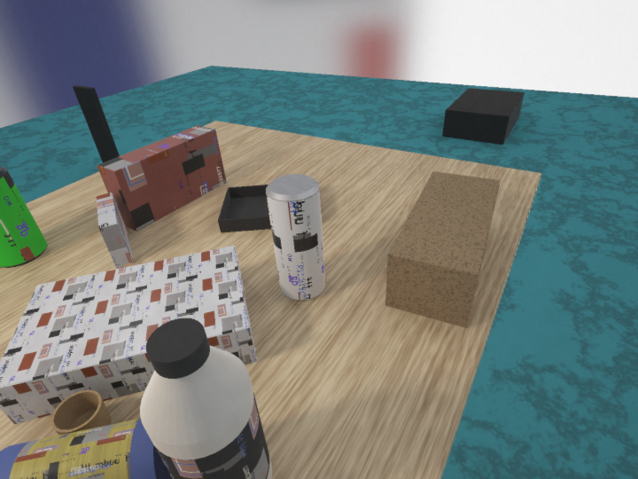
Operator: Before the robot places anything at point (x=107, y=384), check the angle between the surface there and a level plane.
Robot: 90 deg
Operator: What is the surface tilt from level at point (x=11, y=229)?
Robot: 90 deg
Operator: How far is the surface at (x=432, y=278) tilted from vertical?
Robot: 0 deg
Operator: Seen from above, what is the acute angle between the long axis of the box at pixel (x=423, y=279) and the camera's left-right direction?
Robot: 64 deg
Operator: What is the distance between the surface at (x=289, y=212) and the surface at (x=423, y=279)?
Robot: 14.6 cm
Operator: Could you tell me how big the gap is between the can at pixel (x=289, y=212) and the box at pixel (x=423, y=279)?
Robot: 7.1 cm
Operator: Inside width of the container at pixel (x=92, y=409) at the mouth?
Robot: 3.3 cm
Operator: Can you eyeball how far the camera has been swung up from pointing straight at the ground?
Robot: 55 deg
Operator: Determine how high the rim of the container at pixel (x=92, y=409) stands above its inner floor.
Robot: 2.3 cm
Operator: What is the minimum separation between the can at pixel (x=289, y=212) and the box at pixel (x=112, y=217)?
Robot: 20.7 cm
